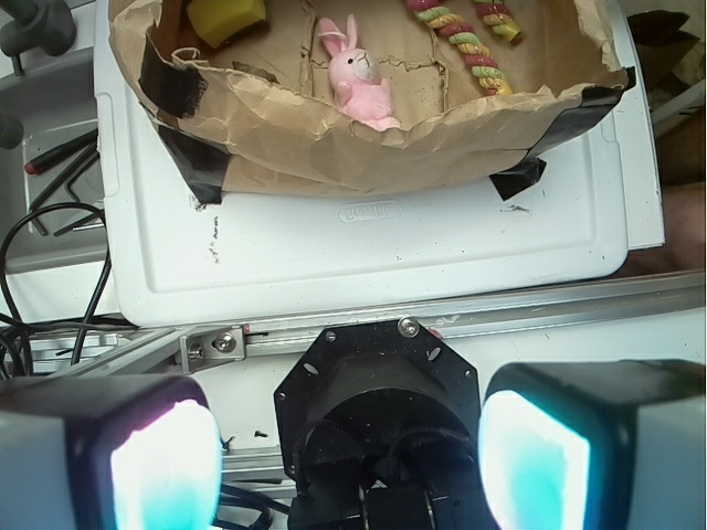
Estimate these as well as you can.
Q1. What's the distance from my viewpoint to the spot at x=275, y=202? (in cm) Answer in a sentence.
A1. In camera coordinates, the spot at x=275, y=202 has a depth of 28.0 centimetres.

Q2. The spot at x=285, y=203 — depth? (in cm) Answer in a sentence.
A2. From the look of it, the spot at x=285, y=203 is 27.9 centimetres from the camera.

